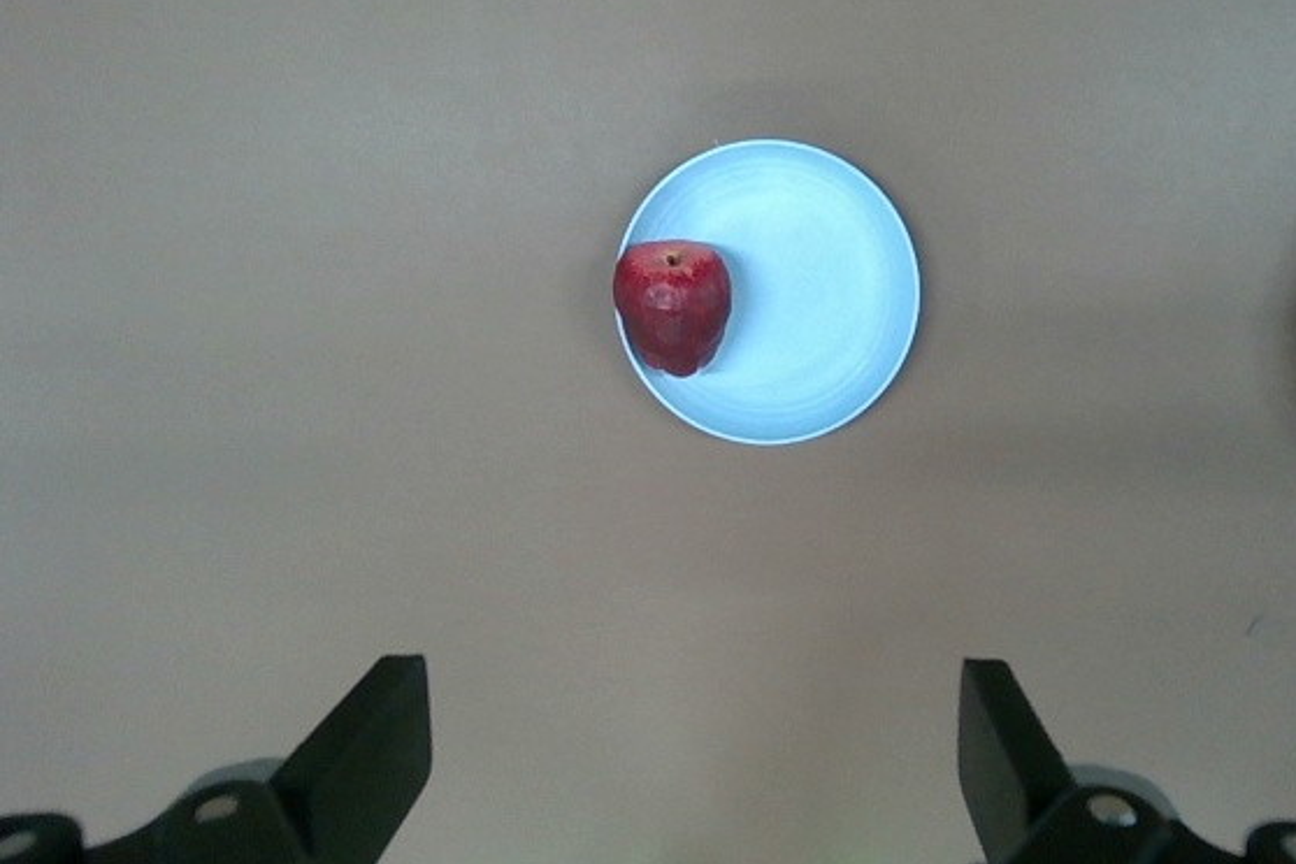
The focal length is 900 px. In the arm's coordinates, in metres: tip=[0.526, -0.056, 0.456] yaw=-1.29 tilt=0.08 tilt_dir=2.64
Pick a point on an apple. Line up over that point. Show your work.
Apple: pixel (677, 303)
Going straight down, the gripper lands at: (774, 365)
Offset right in the image ≈ -0.056 m
Offset up in the image ≈ 0.048 m
Image right, in the arm's axes = (cos(yaw), sin(yaw)) = (cos(-1.29), sin(-1.29)) = (0.277, -0.961)
Image up, in the arm's axes = (-sin(yaw), cos(yaw)) = (0.961, 0.277)
Move = offset right * image right + offset up * image up = -0.056 * (0.277, -0.961) + 0.048 * (0.961, 0.277) = (0.031, 0.067) m
Goal = tip + move = (0.526, -0.056) + (0.031, 0.067) = (0.557, 0.011) m
Distance to move = sqrt(0.031^2 + 0.067^2) = 0.074 m
Lined up before the move (within 0.02 m)? 0.074 >= 0.02, so no
